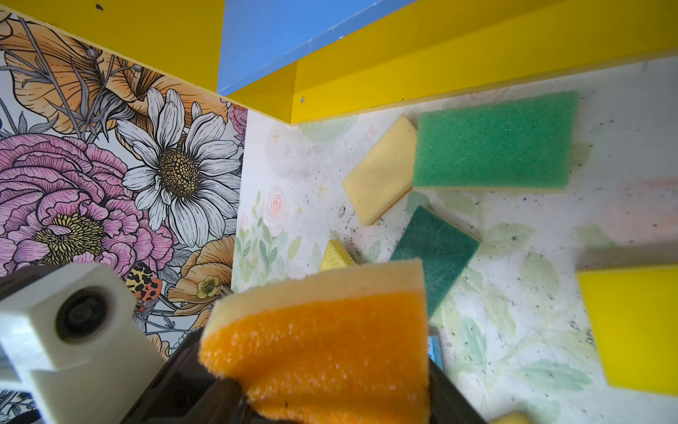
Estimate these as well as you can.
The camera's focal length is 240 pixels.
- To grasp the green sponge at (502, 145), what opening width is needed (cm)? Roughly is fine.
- 7 cm
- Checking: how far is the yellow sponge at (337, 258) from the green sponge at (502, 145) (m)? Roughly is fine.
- 0.21 m
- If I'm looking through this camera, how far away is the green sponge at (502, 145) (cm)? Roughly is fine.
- 20 cm
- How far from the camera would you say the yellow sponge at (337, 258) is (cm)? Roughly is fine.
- 32 cm
